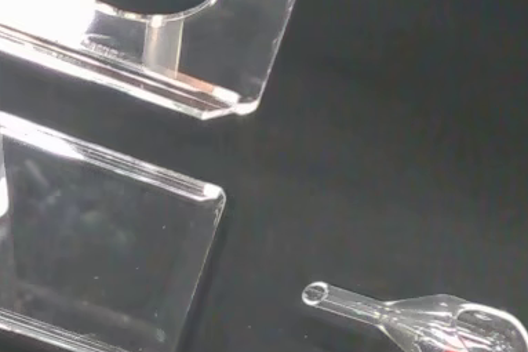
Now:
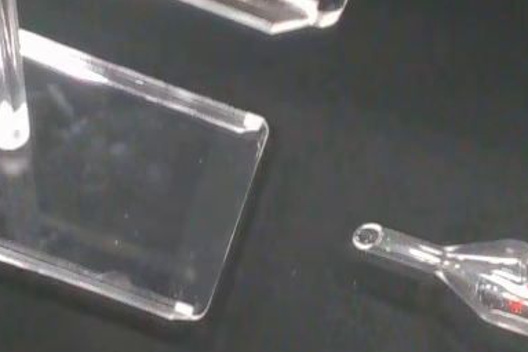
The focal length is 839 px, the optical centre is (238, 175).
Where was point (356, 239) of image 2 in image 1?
[305, 296]
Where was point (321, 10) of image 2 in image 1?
[241, 101]
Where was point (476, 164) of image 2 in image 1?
[414, 227]
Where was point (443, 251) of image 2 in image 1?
[382, 306]
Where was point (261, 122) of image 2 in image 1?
[218, 191]
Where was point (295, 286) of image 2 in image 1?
[250, 340]
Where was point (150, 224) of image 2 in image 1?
[118, 285]
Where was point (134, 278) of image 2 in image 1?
[102, 335]
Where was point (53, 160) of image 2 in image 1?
[29, 229]
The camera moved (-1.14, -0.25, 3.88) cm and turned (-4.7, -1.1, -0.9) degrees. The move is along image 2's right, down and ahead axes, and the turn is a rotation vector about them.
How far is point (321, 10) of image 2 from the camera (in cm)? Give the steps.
Same point in image 1: (241, 101)
Lens distortion: small
Without the rotation = (241, 101) rotated by (4.7, 1.1, 0.9) degrees = (259, 31)
Disparity in x = 259 - 321 = -62 px
Pixels from centre = 259 - 238 = 21 px
Depth = (focal length * move right - pixels from centre * move ahead) / disparity = (839 * (-1.14) - 21 * 3.88) / (-62) = (-956.46 - 81.48) / (-62) = -1037.94 / (-62) = 16.7 cm
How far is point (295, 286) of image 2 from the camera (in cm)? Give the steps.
Same point in image 1: (250, 340)
Lens distortion: small
Without the rotation = (250, 340) rotated by (4.7, 1.1, 0.9) degrees = (264, 270)
Disparity in x = 264 - 295 = -31 px
Pixels from centre = 264 - 238 = 26 px
Depth = (focal length * move right - pixels from centre * move ahead) / disparity = (839 * (-1.14) - 26 * 3.88) / (-31) = (-956.46 - 100.88) / (-31) = -1057.34 / (-31) = 34.1 cm
